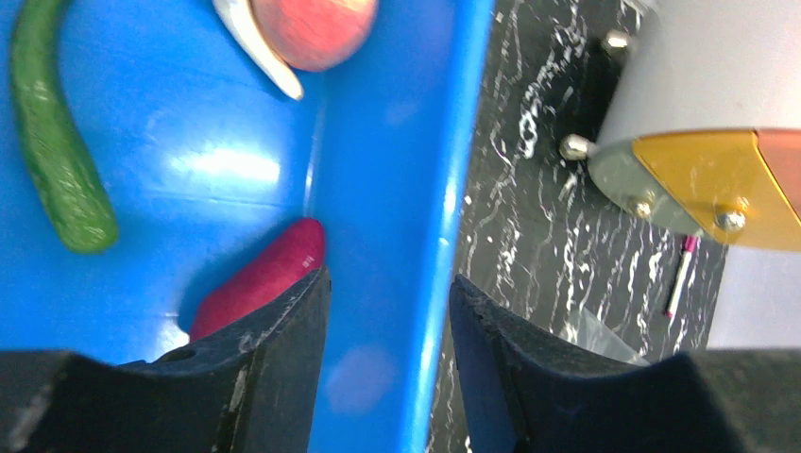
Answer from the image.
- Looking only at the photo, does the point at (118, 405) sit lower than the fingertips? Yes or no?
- Yes.
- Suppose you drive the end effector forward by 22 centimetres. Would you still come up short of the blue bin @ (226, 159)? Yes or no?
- No
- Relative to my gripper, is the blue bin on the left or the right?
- Left, judging by the image.
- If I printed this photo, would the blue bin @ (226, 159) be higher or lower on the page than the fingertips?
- In the photo, the blue bin @ (226, 159) appears higher than the fingertips.
